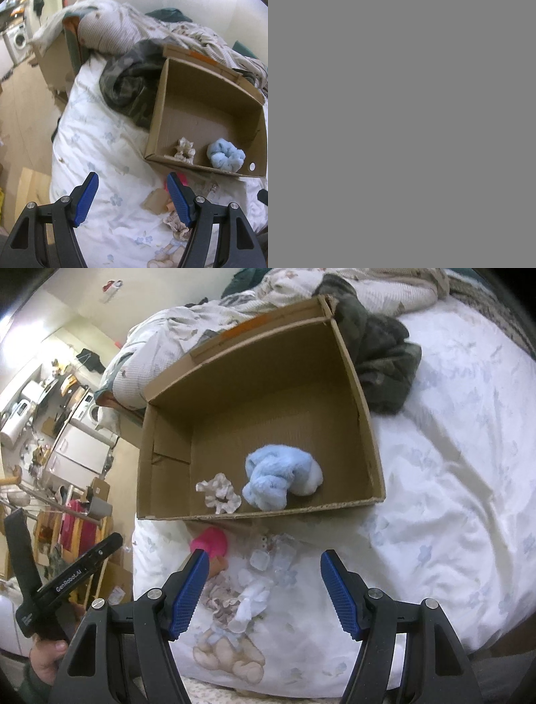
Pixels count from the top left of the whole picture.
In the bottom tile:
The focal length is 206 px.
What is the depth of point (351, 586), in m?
0.079
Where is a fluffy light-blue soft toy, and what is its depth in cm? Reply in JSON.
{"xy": [280, 477], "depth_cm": 18.0}
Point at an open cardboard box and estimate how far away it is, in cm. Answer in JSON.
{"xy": [355, 379], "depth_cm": 12.8}
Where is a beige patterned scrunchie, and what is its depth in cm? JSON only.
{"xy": [219, 492], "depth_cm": 26.8}
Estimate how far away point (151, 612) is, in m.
0.061
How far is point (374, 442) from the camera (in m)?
0.122
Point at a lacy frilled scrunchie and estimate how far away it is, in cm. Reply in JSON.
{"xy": [219, 605], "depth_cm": 22.2}
